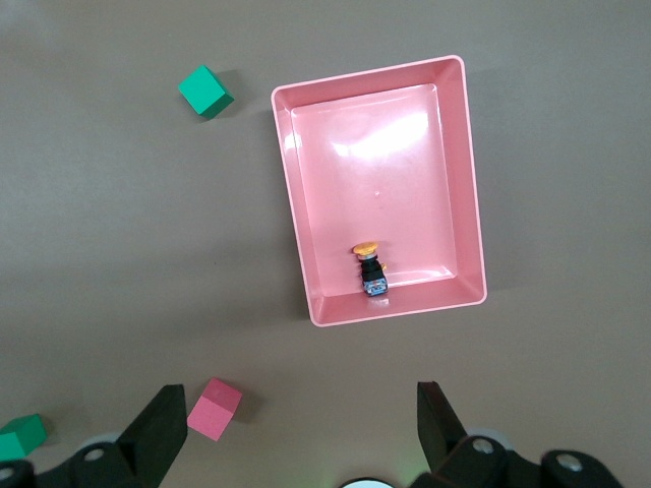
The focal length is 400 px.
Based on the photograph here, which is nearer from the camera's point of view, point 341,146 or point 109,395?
point 341,146

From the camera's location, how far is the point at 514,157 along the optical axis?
58.4 cm

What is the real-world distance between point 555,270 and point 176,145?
0.62 meters

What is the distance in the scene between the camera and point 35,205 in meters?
0.63

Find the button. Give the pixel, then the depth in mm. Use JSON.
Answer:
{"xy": [371, 266], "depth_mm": 602}

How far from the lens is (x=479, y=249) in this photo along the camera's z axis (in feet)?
1.71

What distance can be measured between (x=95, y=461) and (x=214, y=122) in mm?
561

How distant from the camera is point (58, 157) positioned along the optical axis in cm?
61.2

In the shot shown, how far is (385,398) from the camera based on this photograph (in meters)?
0.67

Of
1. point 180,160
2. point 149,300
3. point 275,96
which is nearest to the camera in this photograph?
point 275,96

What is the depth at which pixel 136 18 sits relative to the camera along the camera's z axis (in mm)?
568

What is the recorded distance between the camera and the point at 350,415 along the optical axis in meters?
0.68

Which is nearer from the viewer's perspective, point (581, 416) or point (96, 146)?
point (96, 146)

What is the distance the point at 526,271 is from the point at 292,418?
462mm

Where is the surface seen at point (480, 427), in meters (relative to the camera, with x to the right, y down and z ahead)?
(0.264, 0.315, 0.675)

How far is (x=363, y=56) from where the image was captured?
1.857 ft

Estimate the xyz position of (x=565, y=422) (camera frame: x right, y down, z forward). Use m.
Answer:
(0.405, 0.303, 0.667)

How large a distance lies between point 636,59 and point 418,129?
0.32m
